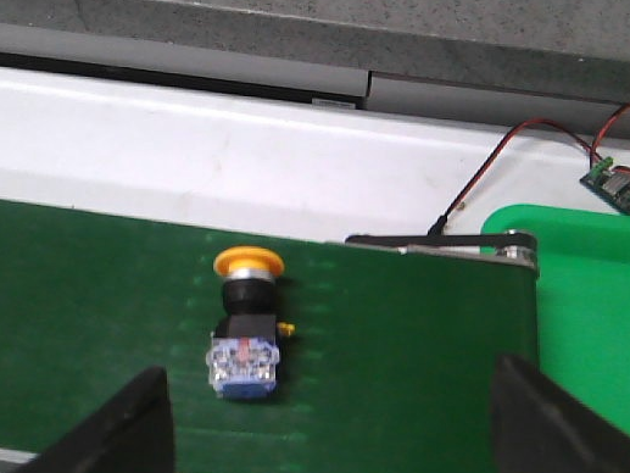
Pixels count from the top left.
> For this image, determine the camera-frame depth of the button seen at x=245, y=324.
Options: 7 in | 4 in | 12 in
12 in
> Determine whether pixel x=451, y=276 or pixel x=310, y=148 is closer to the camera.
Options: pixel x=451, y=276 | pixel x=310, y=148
pixel x=451, y=276
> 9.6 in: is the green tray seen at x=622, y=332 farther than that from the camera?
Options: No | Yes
Yes
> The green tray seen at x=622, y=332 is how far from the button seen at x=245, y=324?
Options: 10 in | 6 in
10 in
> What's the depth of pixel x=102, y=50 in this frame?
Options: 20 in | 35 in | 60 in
20 in
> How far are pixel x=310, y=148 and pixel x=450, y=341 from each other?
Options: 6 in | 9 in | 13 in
9 in
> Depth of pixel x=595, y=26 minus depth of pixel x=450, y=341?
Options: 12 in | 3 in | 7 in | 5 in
5 in
